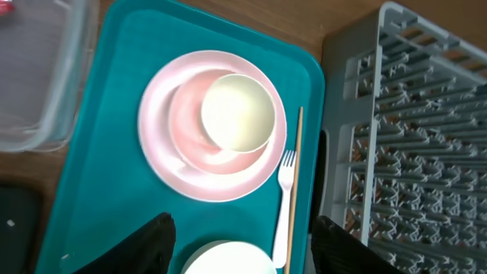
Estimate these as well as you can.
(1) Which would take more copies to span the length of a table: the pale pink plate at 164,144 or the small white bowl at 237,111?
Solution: the small white bowl
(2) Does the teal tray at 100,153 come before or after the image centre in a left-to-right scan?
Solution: before
